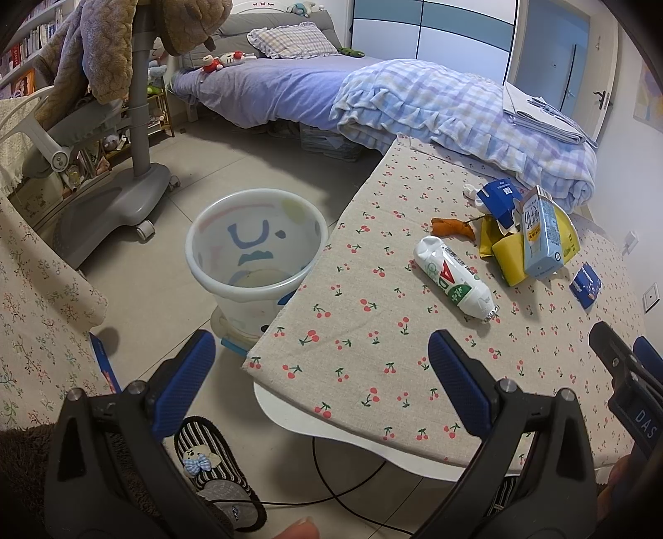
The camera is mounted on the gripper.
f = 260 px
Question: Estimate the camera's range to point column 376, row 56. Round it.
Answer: Approximately 1.99 m.

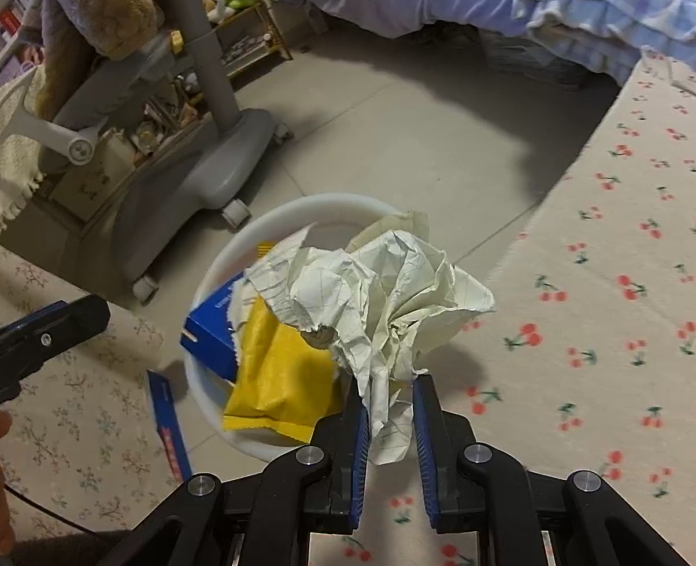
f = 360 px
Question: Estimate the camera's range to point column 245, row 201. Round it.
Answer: Approximately 0.85 m.

